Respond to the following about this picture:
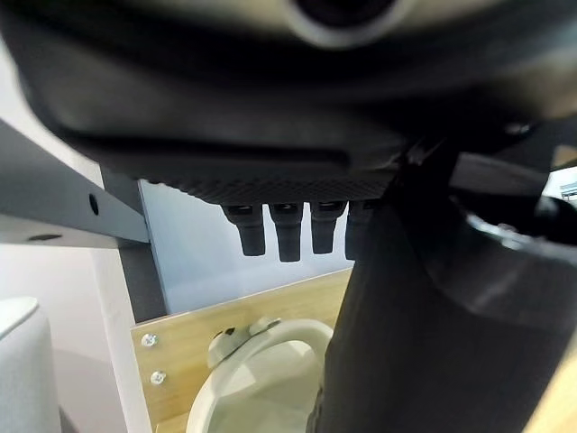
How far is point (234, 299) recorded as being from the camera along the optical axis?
0.26 m

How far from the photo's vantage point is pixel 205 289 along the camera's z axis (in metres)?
0.25

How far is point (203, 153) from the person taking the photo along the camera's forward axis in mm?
61

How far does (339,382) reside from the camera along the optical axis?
0.253ft

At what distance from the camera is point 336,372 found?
0.258 ft

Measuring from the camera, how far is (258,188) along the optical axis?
79mm

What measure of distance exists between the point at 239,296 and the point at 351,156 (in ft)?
0.73

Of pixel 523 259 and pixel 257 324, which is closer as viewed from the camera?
pixel 523 259

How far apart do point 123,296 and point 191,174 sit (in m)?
0.24

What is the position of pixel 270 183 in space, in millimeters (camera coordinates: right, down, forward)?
(-8, -12, 75)

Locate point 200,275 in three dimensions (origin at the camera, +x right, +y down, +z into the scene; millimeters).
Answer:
(-93, 45, 253)

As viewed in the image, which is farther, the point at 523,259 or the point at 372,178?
the point at 372,178

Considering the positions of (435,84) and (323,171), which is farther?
(323,171)

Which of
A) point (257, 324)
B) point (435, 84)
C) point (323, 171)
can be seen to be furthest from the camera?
point (257, 324)

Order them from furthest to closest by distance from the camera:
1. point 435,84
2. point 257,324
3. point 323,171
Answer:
point 257,324 → point 323,171 → point 435,84

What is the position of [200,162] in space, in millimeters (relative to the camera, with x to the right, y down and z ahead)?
(-23, -15, 63)

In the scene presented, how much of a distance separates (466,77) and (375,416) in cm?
7.7

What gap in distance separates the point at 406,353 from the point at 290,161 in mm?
50

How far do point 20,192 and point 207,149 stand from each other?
0.05 metres

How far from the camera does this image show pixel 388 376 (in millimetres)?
65

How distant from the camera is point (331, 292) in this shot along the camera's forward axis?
0.884ft

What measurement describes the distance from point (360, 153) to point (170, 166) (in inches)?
1.74

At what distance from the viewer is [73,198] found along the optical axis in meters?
0.10
